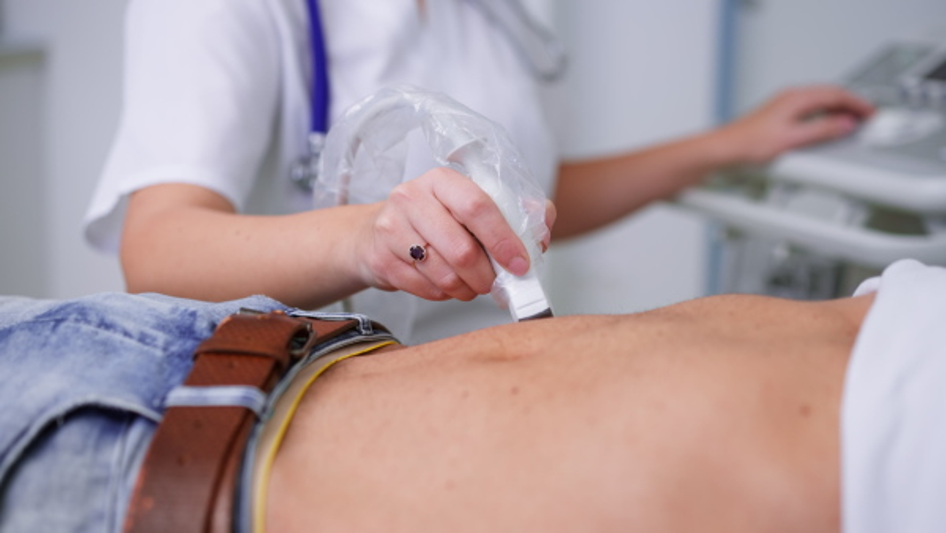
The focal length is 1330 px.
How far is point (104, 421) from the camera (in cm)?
64.8
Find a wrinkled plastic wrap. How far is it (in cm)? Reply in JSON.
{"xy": [451, 145], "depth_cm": 76.8}
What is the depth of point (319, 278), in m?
0.811
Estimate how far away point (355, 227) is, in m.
0.777
